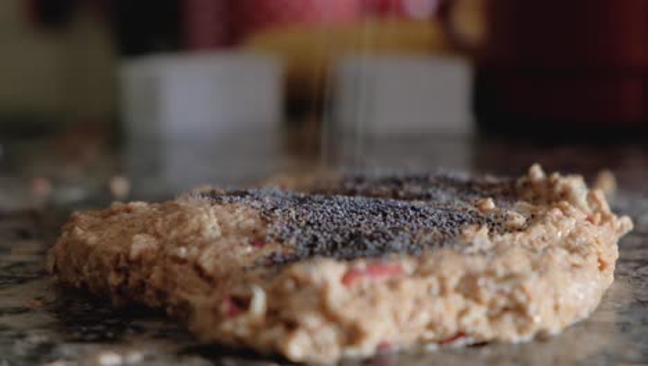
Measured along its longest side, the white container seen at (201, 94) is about 96 mm.
